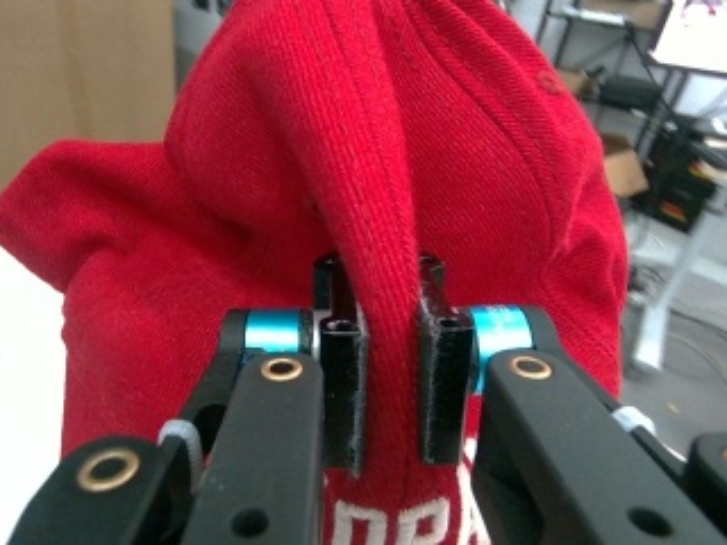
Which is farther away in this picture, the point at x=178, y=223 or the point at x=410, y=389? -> the point at x=178, y=223
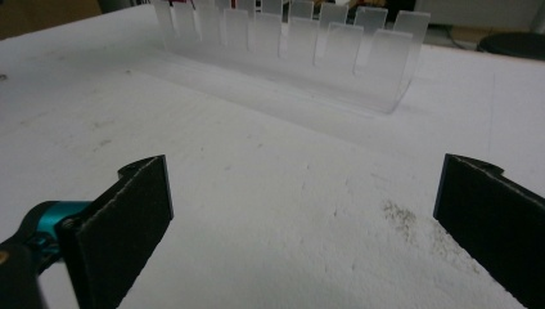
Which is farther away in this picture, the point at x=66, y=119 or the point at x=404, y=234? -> the point at x=66, y=119
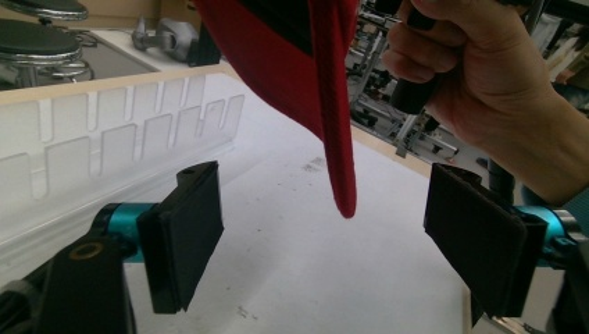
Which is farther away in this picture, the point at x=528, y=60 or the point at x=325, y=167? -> the point at x=325, y=167
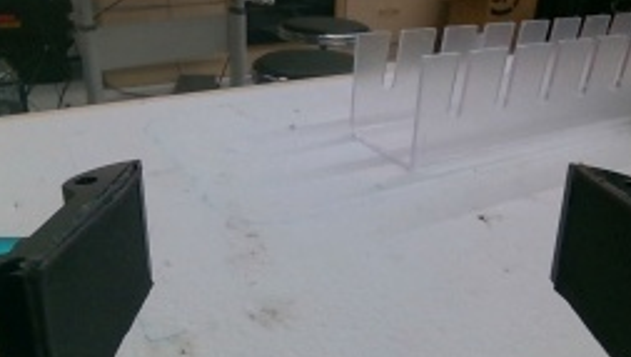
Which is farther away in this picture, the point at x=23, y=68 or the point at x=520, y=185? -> the point at x=23, y=68
